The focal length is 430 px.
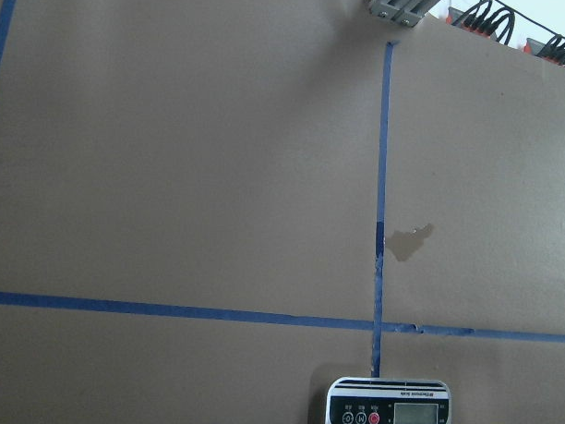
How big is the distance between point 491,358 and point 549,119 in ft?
1.155

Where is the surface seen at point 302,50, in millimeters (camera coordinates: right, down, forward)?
(22, -182, 485)

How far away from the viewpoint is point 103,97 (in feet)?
1.311

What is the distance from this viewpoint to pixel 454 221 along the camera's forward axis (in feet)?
1.722

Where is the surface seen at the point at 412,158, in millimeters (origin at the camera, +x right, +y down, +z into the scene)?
(156, -64, 517)

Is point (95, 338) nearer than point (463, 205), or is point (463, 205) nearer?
point (95, 338)

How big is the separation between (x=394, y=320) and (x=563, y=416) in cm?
27.9

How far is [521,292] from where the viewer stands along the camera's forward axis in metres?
0.545

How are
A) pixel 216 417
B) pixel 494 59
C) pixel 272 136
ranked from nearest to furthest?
pixel 216 417 → pixel 272 136 → pixel 494 59

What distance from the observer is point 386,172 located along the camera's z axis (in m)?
0.500

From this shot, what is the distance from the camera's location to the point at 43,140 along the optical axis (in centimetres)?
37.6

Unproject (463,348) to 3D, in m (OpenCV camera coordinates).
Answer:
(0.212, 0.160, 0.500)

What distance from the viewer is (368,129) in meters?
0.500

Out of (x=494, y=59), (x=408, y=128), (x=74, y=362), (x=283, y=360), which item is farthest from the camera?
(x=494, y=59)

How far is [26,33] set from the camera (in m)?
0.384

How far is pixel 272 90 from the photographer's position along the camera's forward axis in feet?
1.520

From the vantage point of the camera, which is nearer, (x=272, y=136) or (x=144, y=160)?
(x=144, y=160)

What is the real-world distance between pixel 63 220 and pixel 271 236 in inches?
7.52

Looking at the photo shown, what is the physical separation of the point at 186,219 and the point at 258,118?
131mm

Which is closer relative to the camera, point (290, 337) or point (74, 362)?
point (74, 362)

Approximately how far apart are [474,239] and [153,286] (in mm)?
383

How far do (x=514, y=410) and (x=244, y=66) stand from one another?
50.8 centimetres

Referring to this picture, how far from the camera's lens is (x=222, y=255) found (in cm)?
41.6
